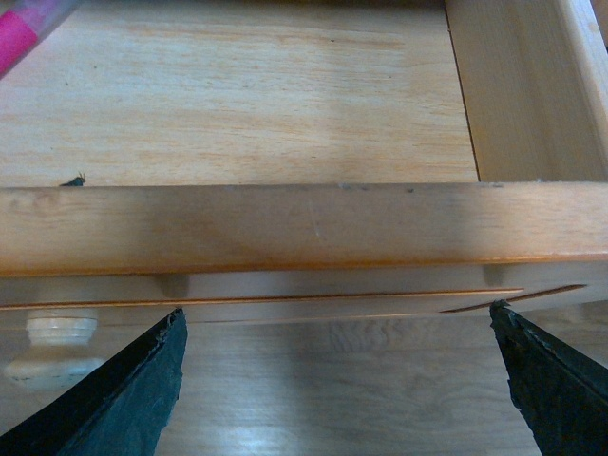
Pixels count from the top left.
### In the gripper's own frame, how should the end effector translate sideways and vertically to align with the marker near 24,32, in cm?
In the gripper's frame, pointing the fingers straight at the marker near 24,32 calls for a shift of 15.7 centimeters to the left and 6.2 centimeters up.

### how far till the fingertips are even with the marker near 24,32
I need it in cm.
Projected onto the approach axis, the distance from the fingertips to the marker near 24,32 comes to 14.9 centimeters.

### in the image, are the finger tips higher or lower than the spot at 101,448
The finger tips are higher in the image.

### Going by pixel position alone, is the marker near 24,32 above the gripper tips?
Yes.

